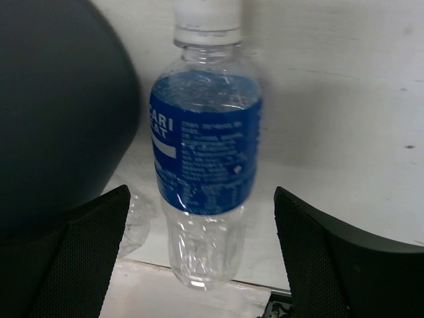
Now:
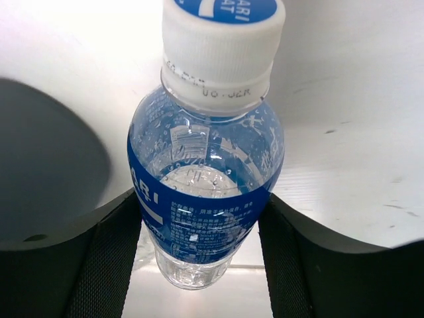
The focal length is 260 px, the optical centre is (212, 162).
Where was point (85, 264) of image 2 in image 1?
on the gripper
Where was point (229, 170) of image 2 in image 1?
moved
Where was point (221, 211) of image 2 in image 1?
moved
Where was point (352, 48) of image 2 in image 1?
out of view
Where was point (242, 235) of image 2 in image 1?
moved
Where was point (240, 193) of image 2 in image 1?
moved
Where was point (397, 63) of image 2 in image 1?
out of view
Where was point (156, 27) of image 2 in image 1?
out of view
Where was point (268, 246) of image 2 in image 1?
on the gripper
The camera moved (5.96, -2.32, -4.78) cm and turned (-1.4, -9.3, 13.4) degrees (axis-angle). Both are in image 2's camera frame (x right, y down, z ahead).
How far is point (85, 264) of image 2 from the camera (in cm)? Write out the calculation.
In image 1: it moves with the camera, so can't triangulate
Depth by eye ~ 8.1 cm
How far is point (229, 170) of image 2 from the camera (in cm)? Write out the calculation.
In image 1: it moved, so can't triangulate
Depth by eye ~ 10.0 cm
